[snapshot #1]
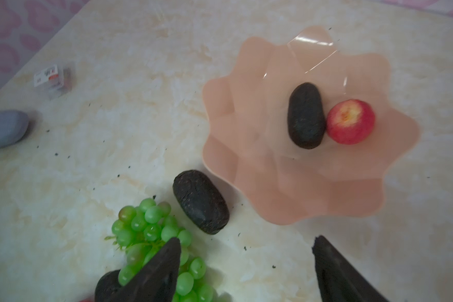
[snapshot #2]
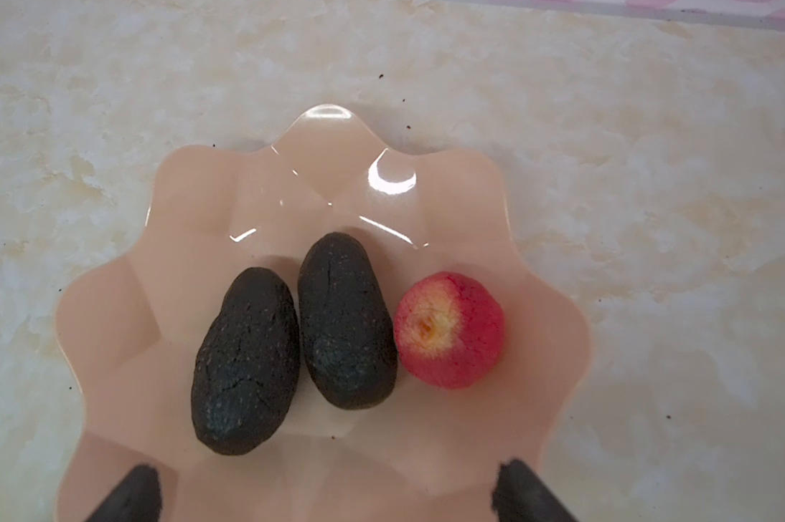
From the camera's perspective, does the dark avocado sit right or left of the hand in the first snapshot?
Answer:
right
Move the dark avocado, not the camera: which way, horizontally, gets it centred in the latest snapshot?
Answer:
right
